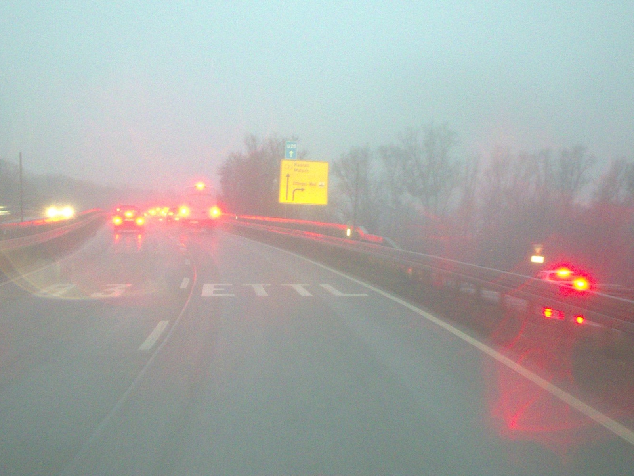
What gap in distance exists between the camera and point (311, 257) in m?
69.4

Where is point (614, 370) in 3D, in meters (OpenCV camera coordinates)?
(2.74, 1.21, 12.52)

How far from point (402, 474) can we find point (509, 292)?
6828 cm

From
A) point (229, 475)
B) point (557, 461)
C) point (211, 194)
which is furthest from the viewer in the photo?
point (211, 194)

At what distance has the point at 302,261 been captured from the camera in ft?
228

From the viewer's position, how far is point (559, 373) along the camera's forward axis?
12.9 meters

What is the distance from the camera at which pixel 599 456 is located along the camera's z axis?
860 centimetres

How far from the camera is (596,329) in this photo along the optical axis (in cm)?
1662

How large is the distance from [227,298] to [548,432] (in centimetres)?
6002

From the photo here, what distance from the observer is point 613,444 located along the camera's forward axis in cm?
919

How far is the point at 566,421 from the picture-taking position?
9.79 meters

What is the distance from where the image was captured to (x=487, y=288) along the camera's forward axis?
75569 millimetres

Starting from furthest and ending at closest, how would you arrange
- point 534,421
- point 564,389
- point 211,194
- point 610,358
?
point 211,194
point 610,358
point 564,389
point 534,421

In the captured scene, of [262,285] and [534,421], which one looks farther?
[262,285]

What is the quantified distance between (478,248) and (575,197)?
601 centimetres

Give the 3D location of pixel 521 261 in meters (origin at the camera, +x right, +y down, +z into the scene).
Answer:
(11.35, 1.32, 75.36)

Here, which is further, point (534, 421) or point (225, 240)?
point (225, 240)

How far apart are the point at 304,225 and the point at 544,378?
57.0m

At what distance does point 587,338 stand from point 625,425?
6873 mm

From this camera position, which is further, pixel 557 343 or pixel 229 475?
pixel 557 343

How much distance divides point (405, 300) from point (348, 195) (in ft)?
19.9

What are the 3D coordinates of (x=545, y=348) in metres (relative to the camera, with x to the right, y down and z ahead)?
(2.47, 1.18, 14.67)

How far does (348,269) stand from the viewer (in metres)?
69.5
